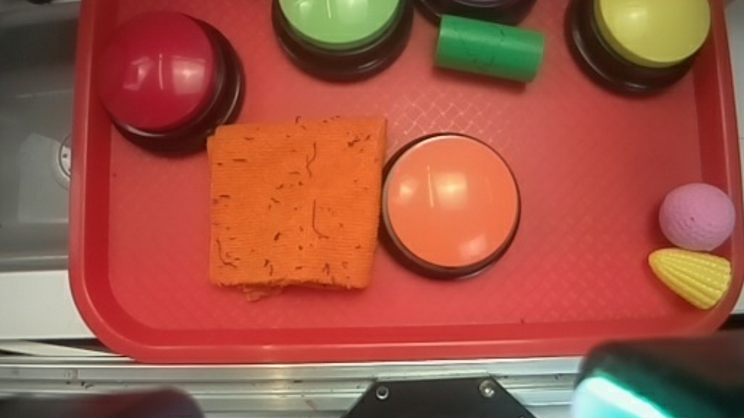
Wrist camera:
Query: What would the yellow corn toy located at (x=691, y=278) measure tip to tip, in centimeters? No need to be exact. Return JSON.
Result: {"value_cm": 4}
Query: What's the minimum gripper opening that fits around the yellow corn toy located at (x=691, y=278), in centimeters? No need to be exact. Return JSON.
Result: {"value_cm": 3}
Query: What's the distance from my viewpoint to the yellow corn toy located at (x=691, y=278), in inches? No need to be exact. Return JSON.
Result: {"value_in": 11}
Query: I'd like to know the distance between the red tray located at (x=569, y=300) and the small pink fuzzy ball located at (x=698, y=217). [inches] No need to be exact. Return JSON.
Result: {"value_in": 3}
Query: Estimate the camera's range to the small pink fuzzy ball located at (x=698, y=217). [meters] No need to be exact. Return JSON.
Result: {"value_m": 0.26}
